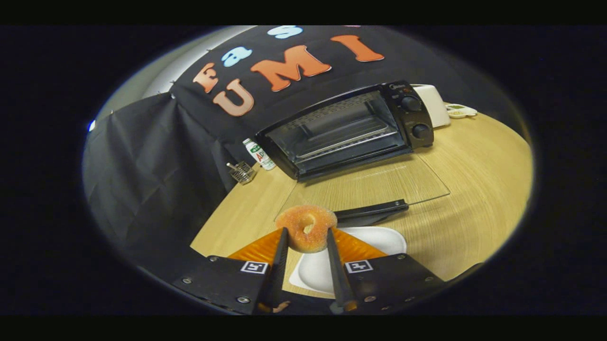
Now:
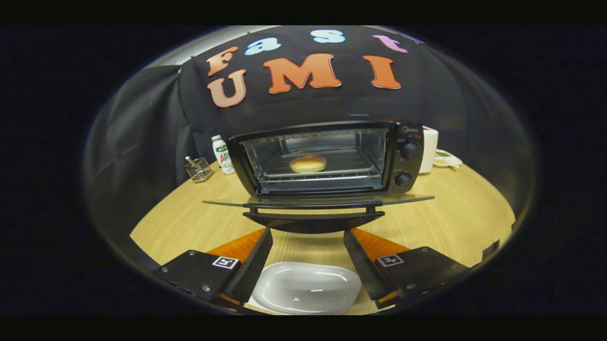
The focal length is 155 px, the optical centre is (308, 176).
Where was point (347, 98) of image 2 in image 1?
[345, 77]
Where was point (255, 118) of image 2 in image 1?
[274, 115]
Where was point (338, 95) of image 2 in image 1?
[336, 77]
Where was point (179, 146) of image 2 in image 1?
[216, 159]
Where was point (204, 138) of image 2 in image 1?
[237, 147]
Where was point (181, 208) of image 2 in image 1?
[234, 210]
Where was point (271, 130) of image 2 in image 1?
[285, 118]
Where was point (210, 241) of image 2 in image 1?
[265, 226]
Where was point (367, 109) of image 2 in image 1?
[369, 77]
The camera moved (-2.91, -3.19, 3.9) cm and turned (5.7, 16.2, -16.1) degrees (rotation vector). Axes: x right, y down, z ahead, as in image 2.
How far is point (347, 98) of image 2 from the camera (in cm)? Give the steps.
In image 1: (345, 77)
Lens distortion: too large to triangulate
Estimated depth ≈ 59.2 cm
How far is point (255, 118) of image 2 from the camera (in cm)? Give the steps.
In image 1: (274, 115)
Lens distortion: too large to triangulate
Estimated depth ≈ 71.1 cm
